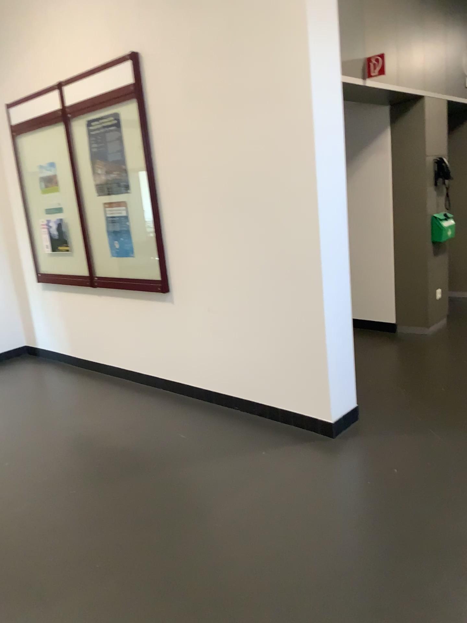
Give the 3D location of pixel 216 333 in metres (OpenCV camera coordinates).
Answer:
(-0.12, 0.16, 3.51)

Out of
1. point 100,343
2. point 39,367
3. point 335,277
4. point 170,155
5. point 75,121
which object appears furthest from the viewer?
point 39,367

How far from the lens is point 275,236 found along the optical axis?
9.77 ft

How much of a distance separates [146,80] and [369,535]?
2963 mm

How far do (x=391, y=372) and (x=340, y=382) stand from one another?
1.02 metres

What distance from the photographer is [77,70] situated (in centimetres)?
382

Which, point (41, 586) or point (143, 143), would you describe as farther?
point (143, 143)

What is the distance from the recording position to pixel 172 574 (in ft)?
6.70

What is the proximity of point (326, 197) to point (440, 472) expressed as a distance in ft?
5.02

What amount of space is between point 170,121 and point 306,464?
2.26 meters

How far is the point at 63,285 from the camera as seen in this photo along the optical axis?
4.61 meters

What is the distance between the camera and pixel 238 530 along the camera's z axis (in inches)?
89.4

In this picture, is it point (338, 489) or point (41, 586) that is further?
point (338, 489)

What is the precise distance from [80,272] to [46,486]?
2.13 m

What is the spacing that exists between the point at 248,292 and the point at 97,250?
1587 millimetres

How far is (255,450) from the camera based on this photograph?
9.75ft

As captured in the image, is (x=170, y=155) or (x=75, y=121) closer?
(x=170, y=155)

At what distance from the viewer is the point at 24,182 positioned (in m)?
4.64

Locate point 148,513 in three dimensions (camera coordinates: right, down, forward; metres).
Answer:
(-0.41, 0.97, 2.45)

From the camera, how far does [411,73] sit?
4129 mm

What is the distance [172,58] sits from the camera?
320 cm

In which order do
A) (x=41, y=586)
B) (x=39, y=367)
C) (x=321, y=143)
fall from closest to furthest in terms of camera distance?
(x=41, y=586) < (x=321, y=143) < (x=39, y=367)

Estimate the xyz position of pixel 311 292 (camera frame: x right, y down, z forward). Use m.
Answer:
(0.43, -0.10, 2.89)
